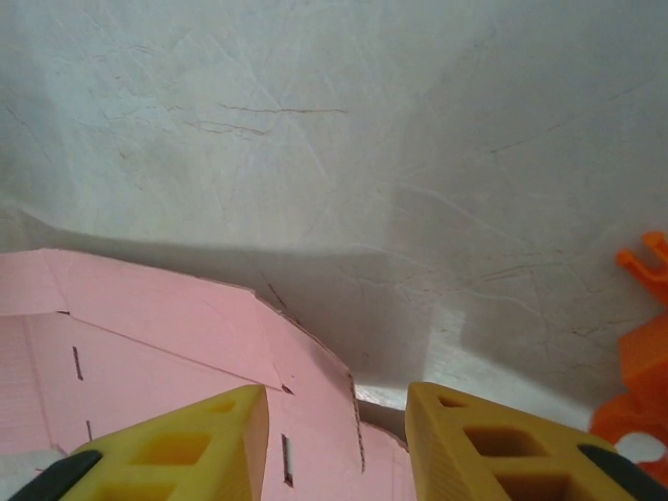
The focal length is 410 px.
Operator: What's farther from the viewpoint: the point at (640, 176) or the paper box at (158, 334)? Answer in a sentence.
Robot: Looking at the point at (640, 176) and the paper box at (158, 334), the one further back is the paper box at (158, 334).
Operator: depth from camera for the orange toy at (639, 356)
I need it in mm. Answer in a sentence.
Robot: In this image, the depth of the orange toy at (639, 356) is roughly 73 millimetres.
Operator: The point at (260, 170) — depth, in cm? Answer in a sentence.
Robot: Relative to the camera, the point at (260, 170) sits at a depth of 12.9 centimetres.
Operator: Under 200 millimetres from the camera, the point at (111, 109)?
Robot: Yes
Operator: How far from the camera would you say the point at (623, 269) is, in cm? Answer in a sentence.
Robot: The camera is separated from the point at (623, 269) by 8.3 centimetres.
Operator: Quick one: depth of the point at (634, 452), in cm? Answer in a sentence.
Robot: Seen from the camera, the point at (634, 452) lies at a depth of 8.8 centimetres.
